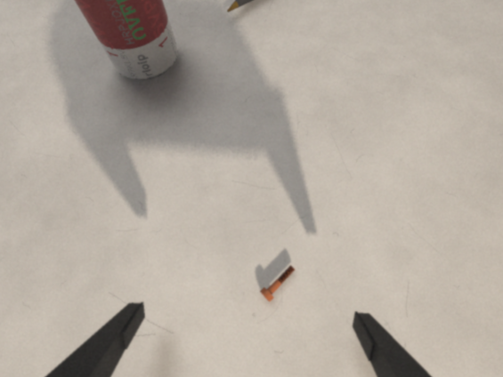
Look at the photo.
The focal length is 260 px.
### I need to know whether the spot at pixel 169,5 is less than 51 centimeters from the hand's fingertips. Reply YES or NO.
YES

### In a straight line, how far is the spot at pixel 114,12 from the fingertips? Reply in plain English.
18.7 centimeters in a straight line.

### How far to the side of the end effector does the bolt at 276,284 lie? Reply in plain English.
1.5 centimeters right.

### Report the distance the bolt at 276,284 lies ahead of the fingertips along the gripper's heading. Reply in plain English.
2.6 centimeters from the fingertips.

